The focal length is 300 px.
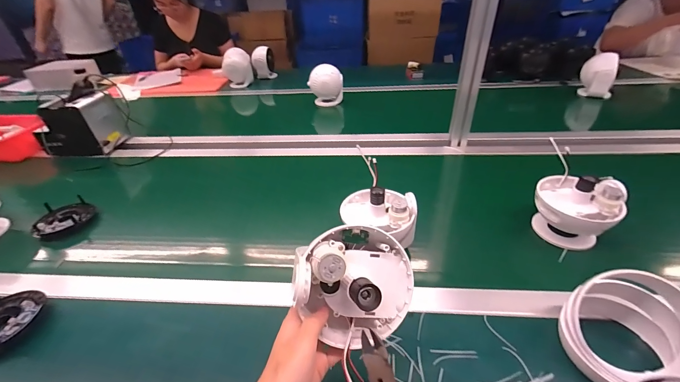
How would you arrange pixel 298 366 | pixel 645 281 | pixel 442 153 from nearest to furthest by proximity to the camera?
1. pixel 298 366
2. pixel 645 281
3. pixel 442 153

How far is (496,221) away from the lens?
3.098 ft

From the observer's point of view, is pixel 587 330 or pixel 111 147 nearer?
pixel 587 330

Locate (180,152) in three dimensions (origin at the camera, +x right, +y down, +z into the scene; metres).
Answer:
(-0.461, -0.112, 0.863)

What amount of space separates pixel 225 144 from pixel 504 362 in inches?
33.73

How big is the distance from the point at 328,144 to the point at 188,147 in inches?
16.63

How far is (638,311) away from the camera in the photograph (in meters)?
0.373

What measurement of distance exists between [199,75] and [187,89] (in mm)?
129

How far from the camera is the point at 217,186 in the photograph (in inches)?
35.87

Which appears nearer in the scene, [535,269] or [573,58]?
[535,269]

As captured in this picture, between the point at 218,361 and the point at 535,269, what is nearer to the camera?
the point at 218,361

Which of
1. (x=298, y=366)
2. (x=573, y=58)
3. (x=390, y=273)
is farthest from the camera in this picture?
(x=573, y=58)

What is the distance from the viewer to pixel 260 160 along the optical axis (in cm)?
93.1

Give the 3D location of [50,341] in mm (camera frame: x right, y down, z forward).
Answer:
(-396, 205, 408)

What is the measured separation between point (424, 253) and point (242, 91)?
3.543 feet

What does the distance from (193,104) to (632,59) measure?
2166 millimetres

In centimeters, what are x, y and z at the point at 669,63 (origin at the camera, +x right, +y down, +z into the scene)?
(147.7, -57.2, 134.9)

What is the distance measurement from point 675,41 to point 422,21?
1489 millimetres

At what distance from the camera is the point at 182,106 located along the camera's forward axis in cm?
151.9

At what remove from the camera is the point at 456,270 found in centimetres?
102.5

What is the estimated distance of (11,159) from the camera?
0.866m

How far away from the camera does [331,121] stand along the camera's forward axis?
45.25 inches

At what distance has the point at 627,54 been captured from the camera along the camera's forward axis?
146.4cm
